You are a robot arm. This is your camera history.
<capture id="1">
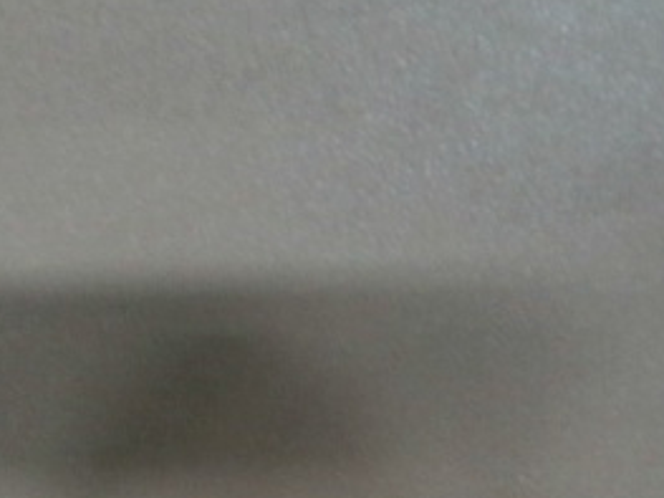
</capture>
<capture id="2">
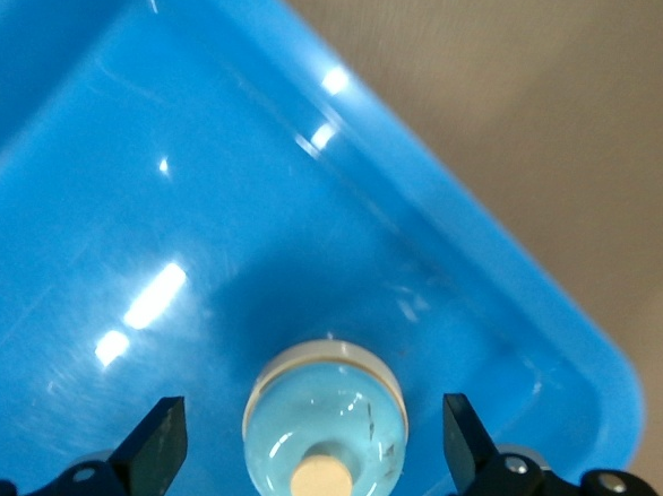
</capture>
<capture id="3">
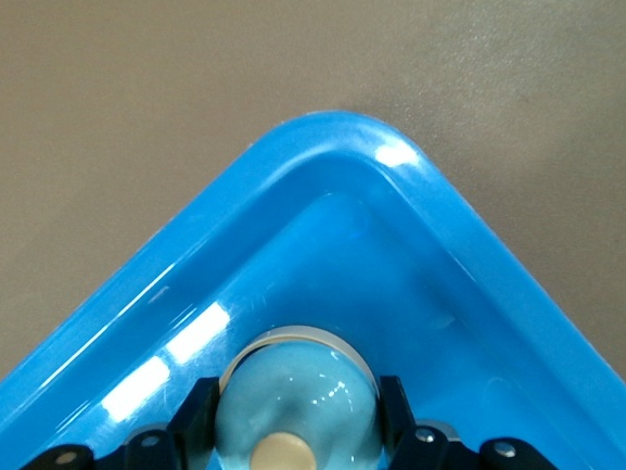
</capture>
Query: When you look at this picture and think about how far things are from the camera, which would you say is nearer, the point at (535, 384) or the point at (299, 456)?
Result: point at (299, 456)
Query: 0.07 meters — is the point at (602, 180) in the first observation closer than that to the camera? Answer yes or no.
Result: No.
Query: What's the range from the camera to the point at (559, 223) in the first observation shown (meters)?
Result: 0.152
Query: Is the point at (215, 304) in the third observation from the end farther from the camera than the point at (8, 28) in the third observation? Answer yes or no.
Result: No.
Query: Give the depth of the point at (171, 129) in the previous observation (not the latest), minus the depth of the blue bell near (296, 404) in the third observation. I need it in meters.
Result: 0.034
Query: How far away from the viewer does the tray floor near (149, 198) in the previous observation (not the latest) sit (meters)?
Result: 0.166
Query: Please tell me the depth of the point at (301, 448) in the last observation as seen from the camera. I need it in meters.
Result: 0.121
